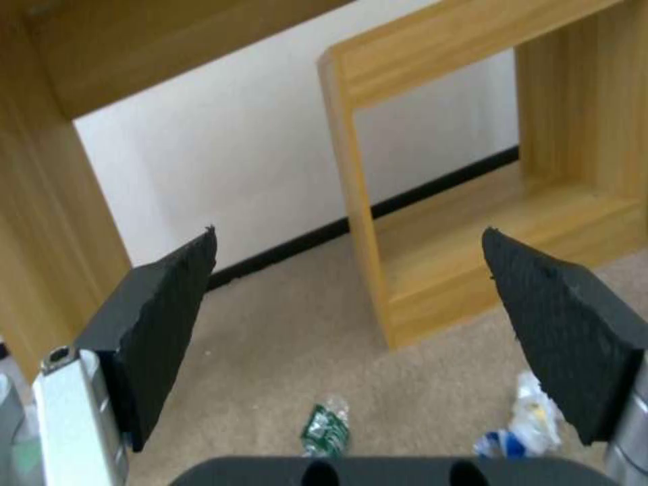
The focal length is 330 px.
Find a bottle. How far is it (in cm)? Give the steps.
Position in the image: (325, 426)
Edges: (304, 428), (349, 426)
Apparent size = √((349 − 304)² + (428 − 426)²) = 45 px
Real size ≈ 7.7 cm
Distance from the camera = focal length × real size ÷ apparent size = 330 × 7.7 ÷ 45 = 56.5 cm
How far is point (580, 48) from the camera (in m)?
0.707
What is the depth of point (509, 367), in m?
0.577
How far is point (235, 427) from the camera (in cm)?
69.0
